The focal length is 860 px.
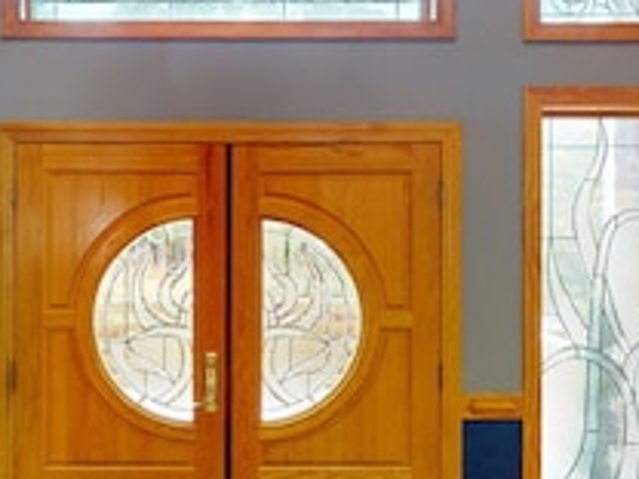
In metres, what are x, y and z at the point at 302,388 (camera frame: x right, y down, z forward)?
(-0.09, 0.64, 3.78)

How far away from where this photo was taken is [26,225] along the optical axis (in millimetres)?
3571

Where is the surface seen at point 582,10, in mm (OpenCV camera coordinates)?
(1137, -1017, 3971)

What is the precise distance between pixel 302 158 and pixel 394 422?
121cm

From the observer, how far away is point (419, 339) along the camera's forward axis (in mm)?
3818

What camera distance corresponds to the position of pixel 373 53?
12.3 feet

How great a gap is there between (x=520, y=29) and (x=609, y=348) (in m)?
1.46

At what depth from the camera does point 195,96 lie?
12.0ft

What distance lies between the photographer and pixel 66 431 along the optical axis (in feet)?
11.9

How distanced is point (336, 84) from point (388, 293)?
0.93 metres

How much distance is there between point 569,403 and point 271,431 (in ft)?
4.38

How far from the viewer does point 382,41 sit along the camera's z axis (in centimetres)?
377

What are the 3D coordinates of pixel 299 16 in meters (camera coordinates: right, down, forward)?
(-0.10, -0.98, 3.79)

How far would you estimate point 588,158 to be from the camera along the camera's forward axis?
158 inches

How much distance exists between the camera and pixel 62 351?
3612mm

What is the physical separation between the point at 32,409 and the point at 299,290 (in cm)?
126

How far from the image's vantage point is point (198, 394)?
3679 mm

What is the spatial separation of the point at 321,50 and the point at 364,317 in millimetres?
1166
